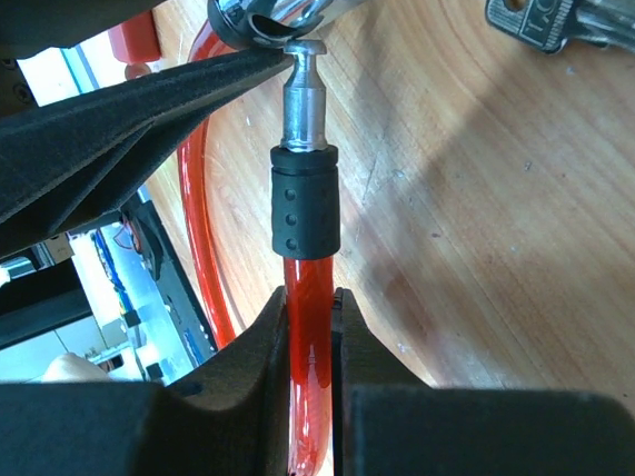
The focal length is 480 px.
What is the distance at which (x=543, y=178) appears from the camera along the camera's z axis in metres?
0.085

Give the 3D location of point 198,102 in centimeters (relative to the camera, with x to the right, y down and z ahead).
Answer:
(-2.8, -3.3, 11.6)

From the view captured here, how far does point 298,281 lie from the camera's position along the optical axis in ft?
0.387

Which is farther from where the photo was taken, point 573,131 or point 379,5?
point 379,5

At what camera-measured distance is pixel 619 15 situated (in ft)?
0.209

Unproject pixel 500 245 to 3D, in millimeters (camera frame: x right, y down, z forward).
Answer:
(39, 2, 99)

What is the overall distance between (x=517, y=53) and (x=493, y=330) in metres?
0.061

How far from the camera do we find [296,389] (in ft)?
0.438

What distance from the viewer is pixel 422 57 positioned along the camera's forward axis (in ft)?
0.329

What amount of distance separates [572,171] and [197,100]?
81 millimetres

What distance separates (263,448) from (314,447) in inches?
2.74

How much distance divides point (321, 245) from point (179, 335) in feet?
1.471

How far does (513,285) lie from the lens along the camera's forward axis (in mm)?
99

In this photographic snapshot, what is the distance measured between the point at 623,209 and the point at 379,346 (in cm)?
5.0

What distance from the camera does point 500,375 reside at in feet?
0.368

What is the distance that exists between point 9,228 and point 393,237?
9.8cm

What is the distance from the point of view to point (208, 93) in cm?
11.1

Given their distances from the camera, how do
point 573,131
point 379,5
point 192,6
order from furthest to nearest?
1. point 192,6
2. point 379,5
3. point 573,131

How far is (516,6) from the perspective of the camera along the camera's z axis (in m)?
0.078

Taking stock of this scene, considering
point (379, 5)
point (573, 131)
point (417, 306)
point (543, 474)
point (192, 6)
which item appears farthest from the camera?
point (192, 6)

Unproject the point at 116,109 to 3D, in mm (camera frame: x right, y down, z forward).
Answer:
(-42, -27, 102)

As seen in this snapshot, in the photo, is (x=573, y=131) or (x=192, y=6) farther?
(x=192, y=6)
